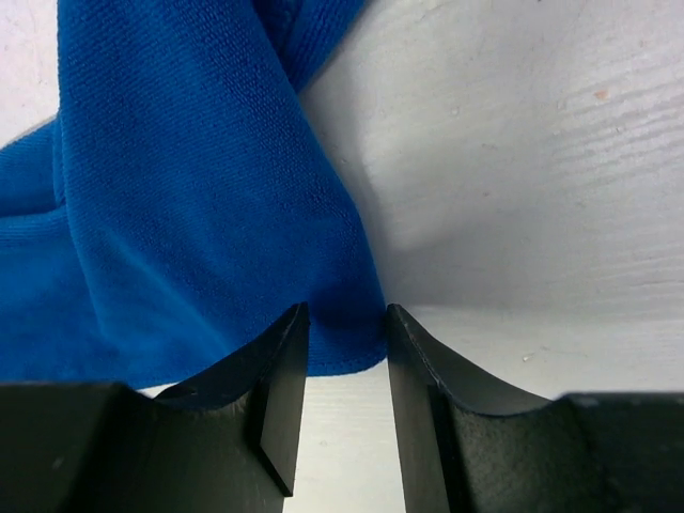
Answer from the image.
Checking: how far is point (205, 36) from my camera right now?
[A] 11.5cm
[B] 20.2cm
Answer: A
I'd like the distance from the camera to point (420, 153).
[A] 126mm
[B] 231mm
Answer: A
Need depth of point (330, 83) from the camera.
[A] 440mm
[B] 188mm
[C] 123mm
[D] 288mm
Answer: C
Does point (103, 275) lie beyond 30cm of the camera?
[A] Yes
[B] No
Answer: B
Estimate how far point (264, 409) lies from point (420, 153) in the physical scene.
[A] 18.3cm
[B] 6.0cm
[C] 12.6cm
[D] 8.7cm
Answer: D
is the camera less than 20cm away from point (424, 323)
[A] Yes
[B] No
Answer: A
